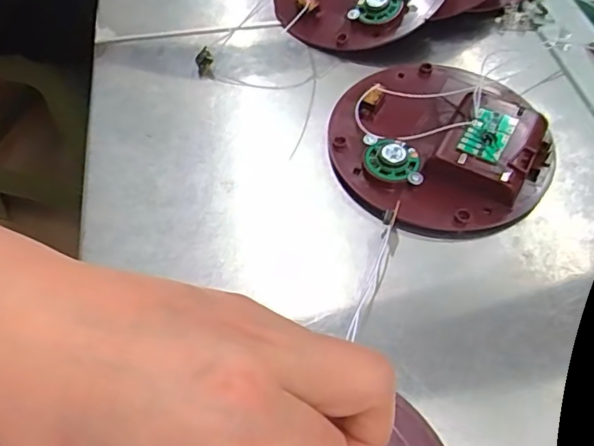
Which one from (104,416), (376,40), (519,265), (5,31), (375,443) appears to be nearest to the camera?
(104,416)

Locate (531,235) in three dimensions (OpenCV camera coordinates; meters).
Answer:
(0.484, 0.026, 1.121)

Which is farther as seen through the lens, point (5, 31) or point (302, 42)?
point (5, 31)

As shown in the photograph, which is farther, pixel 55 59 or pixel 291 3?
pixel 55 59

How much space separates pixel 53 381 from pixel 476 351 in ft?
4.290

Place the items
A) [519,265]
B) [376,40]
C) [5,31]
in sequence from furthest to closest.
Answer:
1. [519,265]
2. [5,31]
3. [376,40]

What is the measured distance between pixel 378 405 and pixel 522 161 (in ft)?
0.542

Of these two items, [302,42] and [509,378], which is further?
[509,378]

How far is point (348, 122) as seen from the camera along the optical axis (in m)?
0.313

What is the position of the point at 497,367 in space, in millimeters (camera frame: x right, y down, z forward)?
(475, 342, 1284)

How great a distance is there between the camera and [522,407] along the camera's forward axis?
47.97 inches

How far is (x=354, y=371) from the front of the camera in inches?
6.49

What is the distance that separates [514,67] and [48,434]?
351 mm

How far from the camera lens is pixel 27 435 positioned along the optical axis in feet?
0.444

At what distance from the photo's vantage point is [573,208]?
1.042 meters

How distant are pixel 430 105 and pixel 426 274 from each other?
3.394 ft

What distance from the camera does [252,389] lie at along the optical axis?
0.460 feet

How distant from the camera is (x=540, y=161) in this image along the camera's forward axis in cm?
29.3

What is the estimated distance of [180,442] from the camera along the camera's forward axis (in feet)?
0.433

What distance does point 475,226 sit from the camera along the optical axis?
0.274m

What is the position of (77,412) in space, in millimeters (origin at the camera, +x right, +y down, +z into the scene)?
(-54, 47, 134)

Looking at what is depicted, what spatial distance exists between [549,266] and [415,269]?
29.3 cm

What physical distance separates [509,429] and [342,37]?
3.688ft
